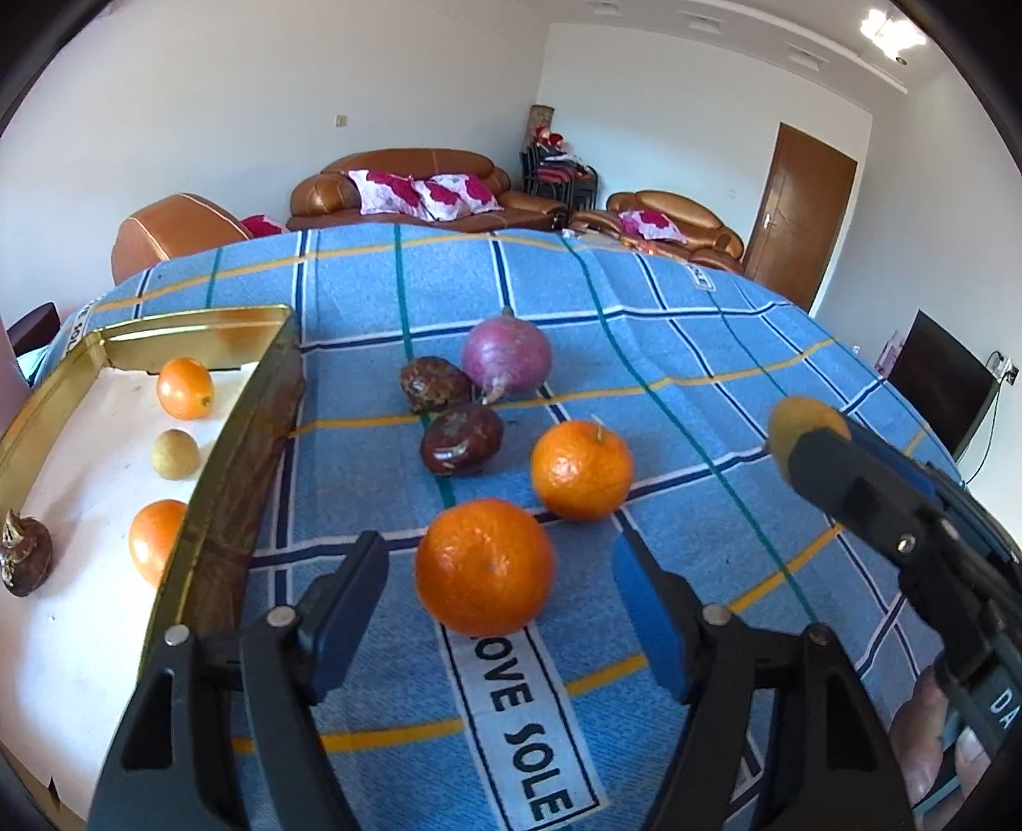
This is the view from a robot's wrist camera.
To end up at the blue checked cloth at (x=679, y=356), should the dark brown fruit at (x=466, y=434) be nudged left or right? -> right
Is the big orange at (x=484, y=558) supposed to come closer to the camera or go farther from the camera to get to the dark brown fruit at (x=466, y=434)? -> farther
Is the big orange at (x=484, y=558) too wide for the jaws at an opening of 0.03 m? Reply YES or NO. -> YES
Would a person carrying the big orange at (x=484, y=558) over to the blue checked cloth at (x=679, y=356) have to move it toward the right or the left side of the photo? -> right
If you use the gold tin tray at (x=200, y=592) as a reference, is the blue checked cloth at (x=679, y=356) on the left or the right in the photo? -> right
